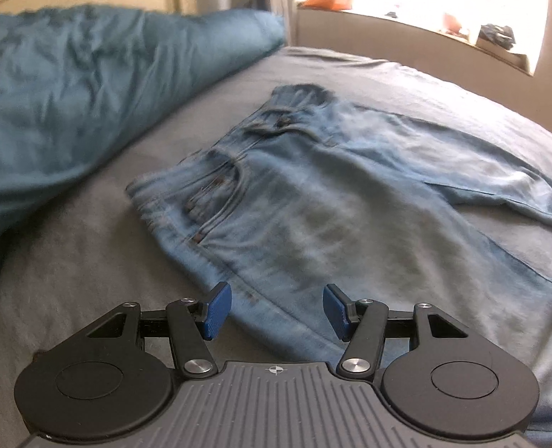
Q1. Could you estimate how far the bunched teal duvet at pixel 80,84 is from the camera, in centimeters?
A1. 26.1 centimeters

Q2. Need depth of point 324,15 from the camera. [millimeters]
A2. 1112 millimeters

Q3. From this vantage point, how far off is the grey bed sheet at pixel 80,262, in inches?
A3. 8.4 inches

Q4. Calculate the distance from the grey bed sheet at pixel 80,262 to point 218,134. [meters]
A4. 0.243 meters

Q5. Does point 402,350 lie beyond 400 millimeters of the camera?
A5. No

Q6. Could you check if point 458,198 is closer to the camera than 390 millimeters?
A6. Yes

